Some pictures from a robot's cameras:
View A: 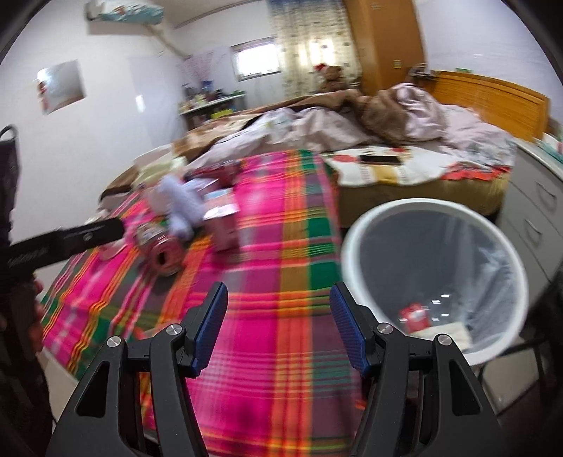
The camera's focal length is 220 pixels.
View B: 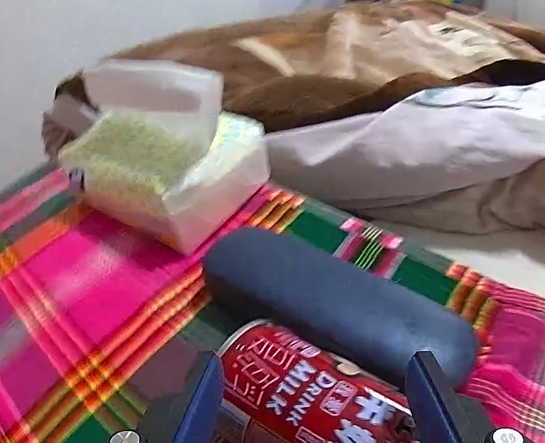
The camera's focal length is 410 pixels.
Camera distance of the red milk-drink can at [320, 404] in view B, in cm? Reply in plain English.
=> The camera is 12.2 cm from the red milk-drink can at [320, 404] in view B.
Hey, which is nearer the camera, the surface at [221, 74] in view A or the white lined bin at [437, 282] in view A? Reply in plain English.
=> The white lined bin at [437, 282] in view A sits closer.
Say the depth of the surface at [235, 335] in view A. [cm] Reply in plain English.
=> I'd say 17.2 cm.
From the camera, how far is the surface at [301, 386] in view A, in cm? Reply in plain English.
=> That's 12.8 cm.
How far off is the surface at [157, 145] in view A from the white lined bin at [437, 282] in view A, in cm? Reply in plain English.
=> Close to 231.4 cm.
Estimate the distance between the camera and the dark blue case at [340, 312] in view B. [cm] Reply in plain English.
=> Its depth is about 18.0 cm.
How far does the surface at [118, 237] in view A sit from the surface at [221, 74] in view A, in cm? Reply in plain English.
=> 290.0 cm
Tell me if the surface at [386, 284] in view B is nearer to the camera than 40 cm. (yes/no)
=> yes
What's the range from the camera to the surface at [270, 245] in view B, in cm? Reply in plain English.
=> Its depth is about 21.8 cm.
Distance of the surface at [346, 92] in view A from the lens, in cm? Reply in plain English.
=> It's roughly 74.7 cm from the lens.
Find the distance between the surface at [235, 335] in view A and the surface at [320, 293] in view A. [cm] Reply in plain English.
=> Around 8.6 cm, point to point.
